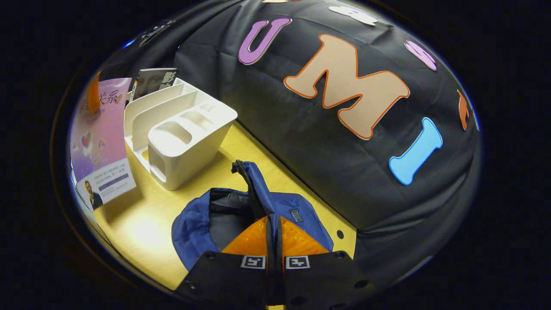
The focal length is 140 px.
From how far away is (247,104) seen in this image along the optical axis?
0.55 m

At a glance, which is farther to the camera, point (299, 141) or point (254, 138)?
point (254, 138)

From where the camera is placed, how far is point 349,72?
30.0 centimetres

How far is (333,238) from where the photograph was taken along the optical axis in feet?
1.51

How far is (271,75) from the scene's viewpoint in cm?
43.4

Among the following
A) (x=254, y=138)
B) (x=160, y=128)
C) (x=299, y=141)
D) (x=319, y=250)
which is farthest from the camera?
(x=254, y=138)

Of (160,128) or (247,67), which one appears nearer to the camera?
(160,128)

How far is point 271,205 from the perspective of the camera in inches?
5.48

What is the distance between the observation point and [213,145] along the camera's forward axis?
1.180 feet

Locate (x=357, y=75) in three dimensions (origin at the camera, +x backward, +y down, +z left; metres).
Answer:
(-0.294, -0.292, -0.254)

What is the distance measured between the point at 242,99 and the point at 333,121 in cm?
39.7

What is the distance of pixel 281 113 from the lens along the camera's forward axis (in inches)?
19.77

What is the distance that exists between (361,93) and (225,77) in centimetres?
58.6

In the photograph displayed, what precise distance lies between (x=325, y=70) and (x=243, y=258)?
1.666 feet

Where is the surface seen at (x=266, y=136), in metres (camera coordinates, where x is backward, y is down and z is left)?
(-0.596, -0.111, 0.038)

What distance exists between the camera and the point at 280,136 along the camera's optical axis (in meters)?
0.56

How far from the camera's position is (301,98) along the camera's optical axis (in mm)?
432

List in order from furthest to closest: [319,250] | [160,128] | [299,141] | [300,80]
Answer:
[299,141], [300,80], [160,128], [319,250]

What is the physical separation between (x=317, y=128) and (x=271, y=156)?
0.936 feet

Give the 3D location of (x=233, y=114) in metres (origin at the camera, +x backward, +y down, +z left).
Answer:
(-0.365, -0.143, 0.121)

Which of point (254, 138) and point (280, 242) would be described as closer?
point (280, 242)

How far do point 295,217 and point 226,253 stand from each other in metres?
0.34

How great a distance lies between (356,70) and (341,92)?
0.11 metres
